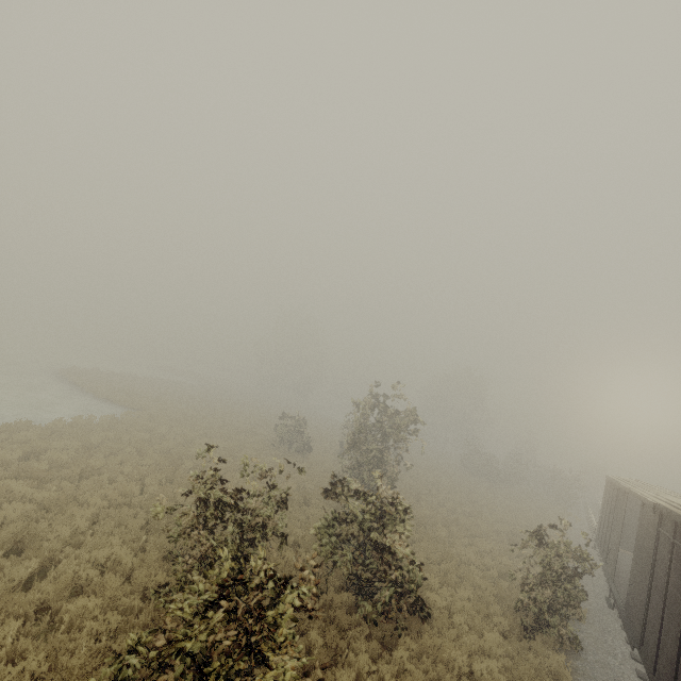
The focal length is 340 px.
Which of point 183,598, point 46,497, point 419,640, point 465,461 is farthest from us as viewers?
point 465,461

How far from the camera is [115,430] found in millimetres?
19391

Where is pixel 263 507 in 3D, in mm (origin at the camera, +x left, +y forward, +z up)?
(1802, 7953, -3890)

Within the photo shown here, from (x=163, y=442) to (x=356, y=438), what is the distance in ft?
34.4

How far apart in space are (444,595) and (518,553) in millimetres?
8611

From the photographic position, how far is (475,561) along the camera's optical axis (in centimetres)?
1477

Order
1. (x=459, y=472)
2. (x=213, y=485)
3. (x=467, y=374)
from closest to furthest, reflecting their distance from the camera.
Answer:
(x=213, y=485), (x=459, y=472), (x=467, y=374)

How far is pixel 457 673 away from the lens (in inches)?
314

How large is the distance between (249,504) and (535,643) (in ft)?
30.7

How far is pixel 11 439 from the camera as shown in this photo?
1391cm

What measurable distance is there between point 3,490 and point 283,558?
873 cm

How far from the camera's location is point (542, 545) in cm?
1128

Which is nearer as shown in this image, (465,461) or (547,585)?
(547,585)

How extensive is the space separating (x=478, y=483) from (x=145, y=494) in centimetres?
3299

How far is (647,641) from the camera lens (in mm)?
8055

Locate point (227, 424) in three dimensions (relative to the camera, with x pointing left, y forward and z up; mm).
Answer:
(9537, 28656, -7030)

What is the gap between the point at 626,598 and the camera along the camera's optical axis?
411 inches

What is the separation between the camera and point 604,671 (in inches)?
375

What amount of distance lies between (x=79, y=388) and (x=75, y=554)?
24.7 m

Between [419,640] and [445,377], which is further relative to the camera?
[445,377]

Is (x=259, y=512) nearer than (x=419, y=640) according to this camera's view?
Yes
